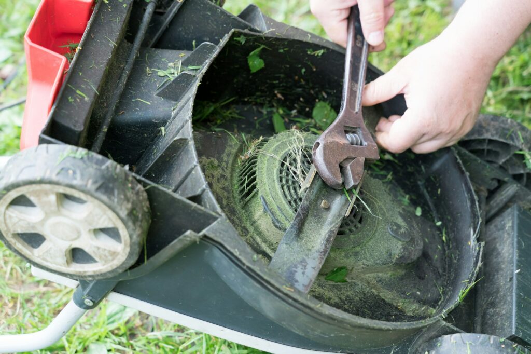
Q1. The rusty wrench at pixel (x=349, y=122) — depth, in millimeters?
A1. 1031 millimeters

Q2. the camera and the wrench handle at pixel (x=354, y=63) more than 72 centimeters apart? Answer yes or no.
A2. yes

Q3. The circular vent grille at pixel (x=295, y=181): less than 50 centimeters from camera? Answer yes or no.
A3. no

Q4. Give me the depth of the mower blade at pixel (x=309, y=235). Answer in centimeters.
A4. 94.8 centimeters

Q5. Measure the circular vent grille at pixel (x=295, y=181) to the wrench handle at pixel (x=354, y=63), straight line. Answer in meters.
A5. 0.186 meters

